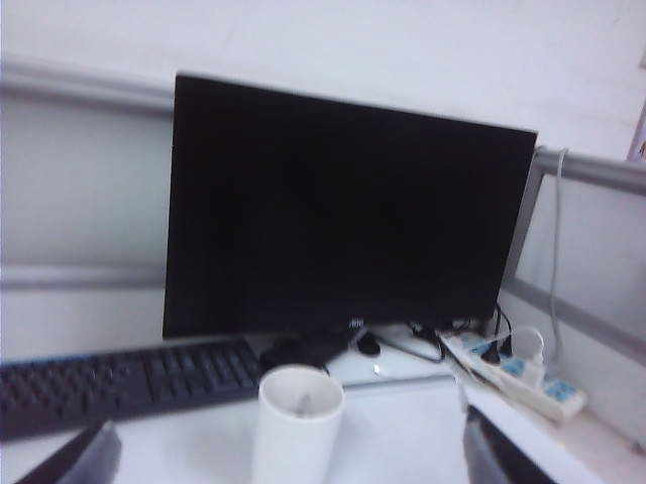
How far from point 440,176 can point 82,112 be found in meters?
0.507

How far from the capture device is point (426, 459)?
565mm

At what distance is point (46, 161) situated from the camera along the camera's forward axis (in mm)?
632

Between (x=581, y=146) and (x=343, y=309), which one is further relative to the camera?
(x=581, y=146)

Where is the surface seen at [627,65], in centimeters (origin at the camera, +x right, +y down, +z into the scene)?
(66.4, -40.1, 103.1)

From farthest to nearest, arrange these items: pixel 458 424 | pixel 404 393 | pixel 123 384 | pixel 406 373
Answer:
1. pixel 406 373
2. pixel 404 393
3. pixel 458 424
4. pixel 123 384

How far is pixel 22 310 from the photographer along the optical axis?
664 mm

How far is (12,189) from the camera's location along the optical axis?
0.625 metres

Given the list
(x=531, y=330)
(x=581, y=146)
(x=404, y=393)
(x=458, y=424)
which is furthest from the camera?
(x=581, y=146)

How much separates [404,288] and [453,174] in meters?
0.187

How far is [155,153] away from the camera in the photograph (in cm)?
68.5

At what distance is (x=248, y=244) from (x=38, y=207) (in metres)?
0.318

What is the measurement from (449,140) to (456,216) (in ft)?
0.389

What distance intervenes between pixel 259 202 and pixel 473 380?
0.472m

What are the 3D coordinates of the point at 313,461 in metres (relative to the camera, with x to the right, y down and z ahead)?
(-0.017, 0.201, 0.424)

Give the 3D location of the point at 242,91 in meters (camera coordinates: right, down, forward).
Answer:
(-0.100, -0.172, 0.518)

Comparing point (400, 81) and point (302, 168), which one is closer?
point (302, 168)

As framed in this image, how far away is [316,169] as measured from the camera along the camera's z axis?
0.583 metres

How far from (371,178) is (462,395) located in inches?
14.55

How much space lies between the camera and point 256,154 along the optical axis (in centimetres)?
54.5

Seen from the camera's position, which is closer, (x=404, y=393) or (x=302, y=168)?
(x=302, y=168)

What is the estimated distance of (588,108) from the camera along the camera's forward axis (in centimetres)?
102.1

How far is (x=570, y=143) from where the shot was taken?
3.377 feet
